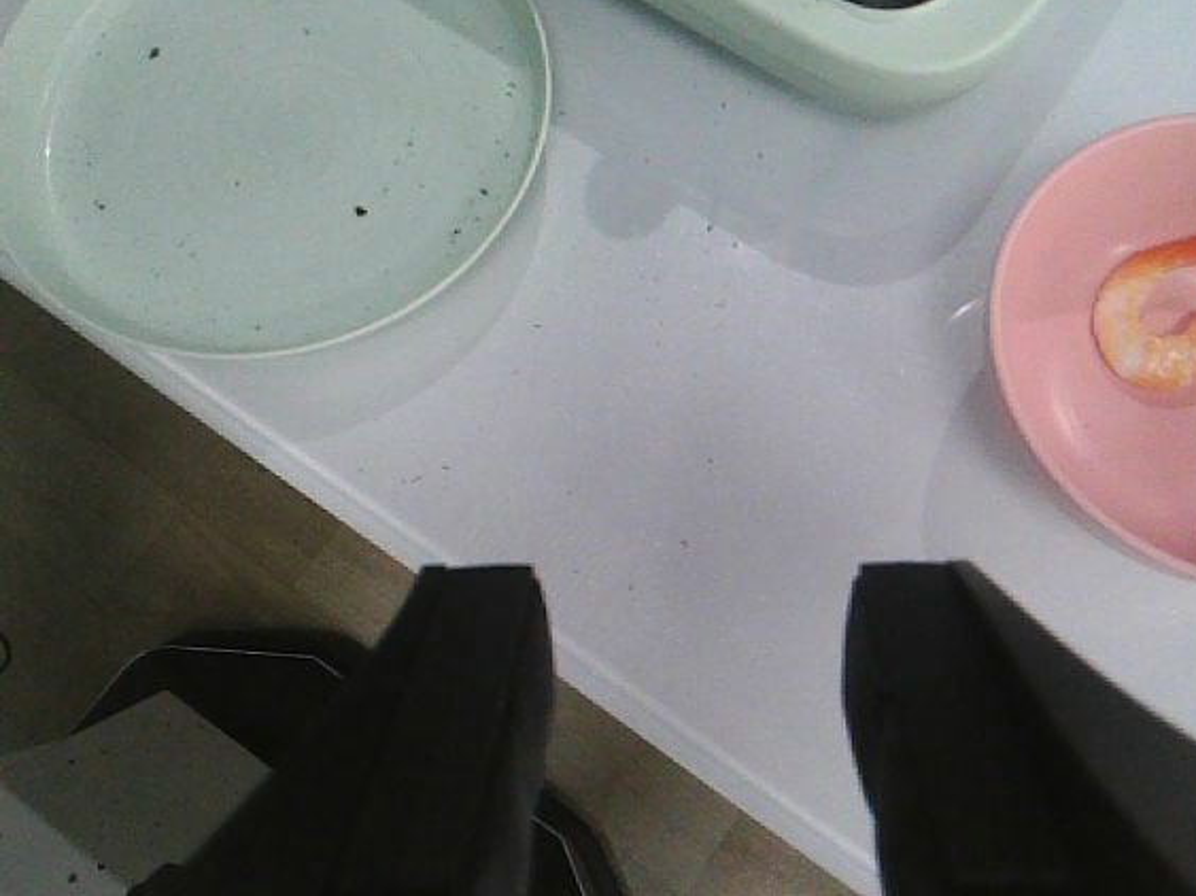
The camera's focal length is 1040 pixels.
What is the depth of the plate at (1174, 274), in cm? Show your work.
Real size: about 12.5 cm
Edge pixels: (1174, 117), (1174, 565)
Apparent size = 565 - 117 = 448 px
Distance from the camera = focal length * real size / apparent size = 1040 * 12.5 / 448 = 29.0 cm
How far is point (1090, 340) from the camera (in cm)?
33.0
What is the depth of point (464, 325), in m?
0.34
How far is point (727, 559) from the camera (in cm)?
32.0
